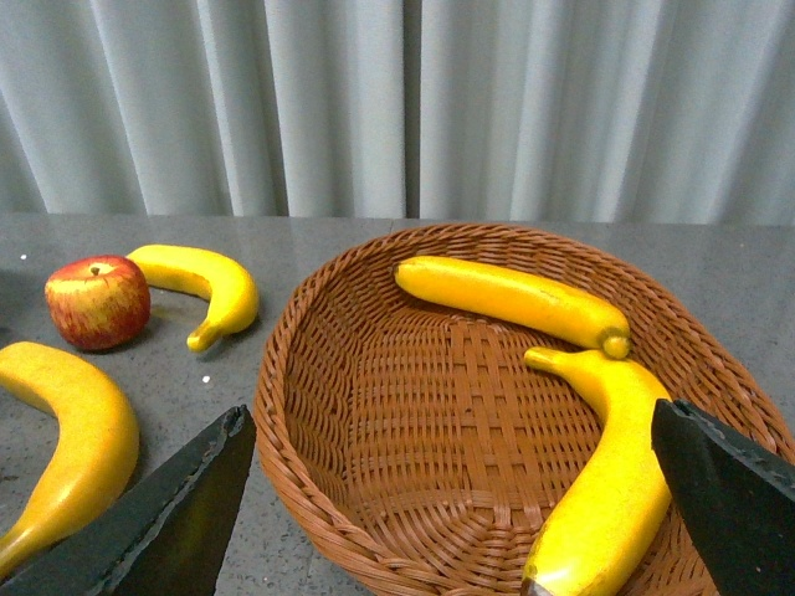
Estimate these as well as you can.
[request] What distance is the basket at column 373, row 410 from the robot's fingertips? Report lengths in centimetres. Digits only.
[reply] 22.2
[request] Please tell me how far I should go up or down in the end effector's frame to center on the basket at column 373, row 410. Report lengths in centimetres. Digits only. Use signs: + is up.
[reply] -14.8
